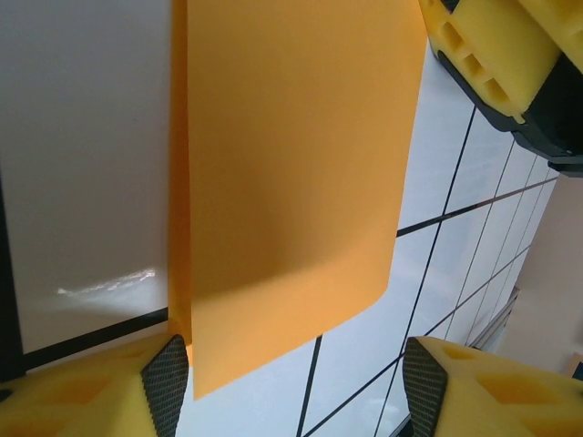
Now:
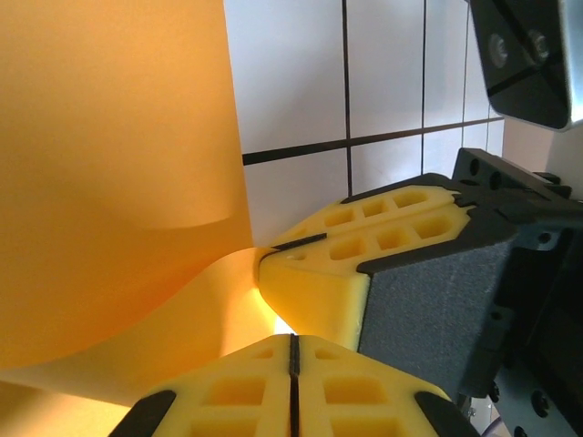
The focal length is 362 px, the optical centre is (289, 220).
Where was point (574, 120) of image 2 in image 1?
out of view
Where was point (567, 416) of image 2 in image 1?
out of view
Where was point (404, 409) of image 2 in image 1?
on the gripper
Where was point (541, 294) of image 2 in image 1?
out of view
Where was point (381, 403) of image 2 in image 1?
on the gripper
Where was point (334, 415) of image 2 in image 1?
on the gripper
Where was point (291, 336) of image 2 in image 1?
on the gripper
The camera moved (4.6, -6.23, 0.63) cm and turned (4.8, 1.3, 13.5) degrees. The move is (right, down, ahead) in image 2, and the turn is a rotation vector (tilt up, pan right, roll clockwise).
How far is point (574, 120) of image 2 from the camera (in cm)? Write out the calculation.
In image 1: out of view, so can't triangulate
Depth by eye ≈ 8.6 cm
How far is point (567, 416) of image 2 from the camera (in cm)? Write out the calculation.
In image 1: out of view, so can't triangulate
Depth by eye ≈ 8.8 cm
